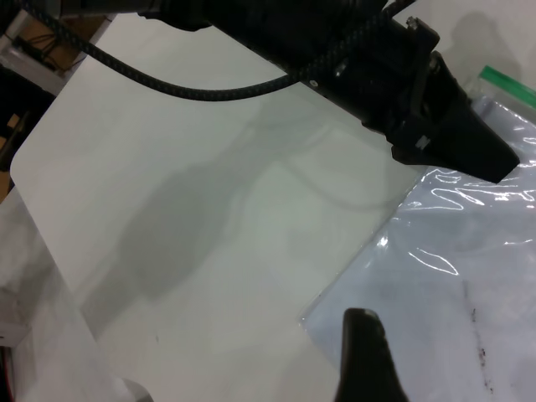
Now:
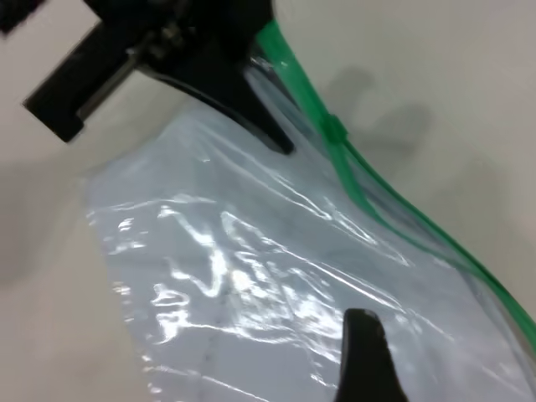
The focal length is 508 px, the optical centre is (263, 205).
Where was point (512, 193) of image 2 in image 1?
out of view
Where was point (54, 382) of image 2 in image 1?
[238, 376]
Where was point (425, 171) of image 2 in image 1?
out of view
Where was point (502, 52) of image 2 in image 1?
out of view
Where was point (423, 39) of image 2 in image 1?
out of view
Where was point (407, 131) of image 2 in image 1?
out of view
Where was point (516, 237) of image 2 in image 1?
out of view
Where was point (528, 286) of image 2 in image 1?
out of view
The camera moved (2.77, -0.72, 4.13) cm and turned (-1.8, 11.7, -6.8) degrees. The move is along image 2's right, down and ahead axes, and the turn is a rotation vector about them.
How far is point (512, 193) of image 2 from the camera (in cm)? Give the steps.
Match in image 1: out of view, so can't triangulate
Depth by eye ≈ 30.2 cm
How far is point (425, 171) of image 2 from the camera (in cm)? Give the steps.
Match in image 1: out of view, so can't triangulate
Depth by eye ≈ 32.4 cm
